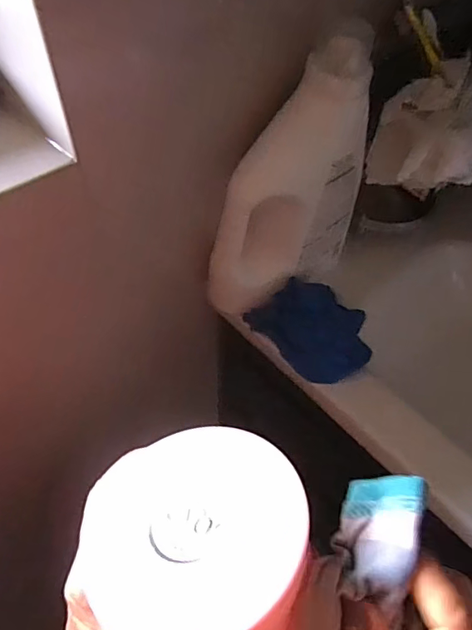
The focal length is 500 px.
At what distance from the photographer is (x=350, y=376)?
0.56 meters

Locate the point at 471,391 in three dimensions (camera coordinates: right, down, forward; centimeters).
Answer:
(34.3, 11.2, 73.2)

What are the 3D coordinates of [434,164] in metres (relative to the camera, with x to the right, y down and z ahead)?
(0.199, -0.152, 0.505)

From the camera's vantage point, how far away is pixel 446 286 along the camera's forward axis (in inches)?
29.43

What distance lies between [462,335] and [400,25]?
0.42 metres

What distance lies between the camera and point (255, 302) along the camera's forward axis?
596mm

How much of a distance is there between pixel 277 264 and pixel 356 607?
0.39 meters

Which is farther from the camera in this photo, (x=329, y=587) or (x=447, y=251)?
(x=447, y=251)

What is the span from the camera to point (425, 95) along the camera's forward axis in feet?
1.71

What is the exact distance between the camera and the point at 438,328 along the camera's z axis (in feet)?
2.48

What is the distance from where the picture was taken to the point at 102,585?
23.0 cm

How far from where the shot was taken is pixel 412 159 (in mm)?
507

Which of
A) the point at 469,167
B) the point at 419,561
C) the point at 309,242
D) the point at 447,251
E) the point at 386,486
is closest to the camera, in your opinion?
the point at 419,561

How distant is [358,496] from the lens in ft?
0.82

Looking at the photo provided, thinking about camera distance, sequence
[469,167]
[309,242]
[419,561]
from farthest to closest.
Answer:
1. [309,242]
2. [469,167]
3. [419,561]

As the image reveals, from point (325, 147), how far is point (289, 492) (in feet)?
1.16

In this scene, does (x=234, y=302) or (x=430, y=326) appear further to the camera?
(x=430, y=326)

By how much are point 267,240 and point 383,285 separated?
307 mm

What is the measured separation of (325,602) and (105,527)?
106 millimetres

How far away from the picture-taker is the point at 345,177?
1.741 feet

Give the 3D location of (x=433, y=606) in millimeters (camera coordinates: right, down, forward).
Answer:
(80, 117, 203)

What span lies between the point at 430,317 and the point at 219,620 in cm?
64.7

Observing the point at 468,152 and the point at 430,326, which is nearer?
the point at 468,152
